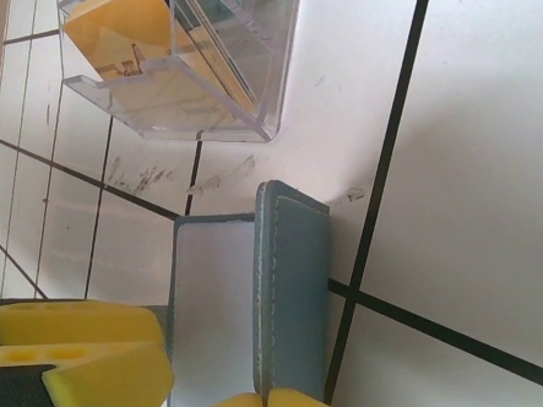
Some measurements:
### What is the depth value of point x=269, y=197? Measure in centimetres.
approx. 10.2 centimetres

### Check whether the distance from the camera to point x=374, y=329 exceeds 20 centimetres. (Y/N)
N

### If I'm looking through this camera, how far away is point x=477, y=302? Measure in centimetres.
approx. 12.1 centimetres

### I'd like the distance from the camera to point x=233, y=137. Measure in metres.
approx. 0.198 metres

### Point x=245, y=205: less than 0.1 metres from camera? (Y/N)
N

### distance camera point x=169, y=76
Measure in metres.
approx. 0.167 metres

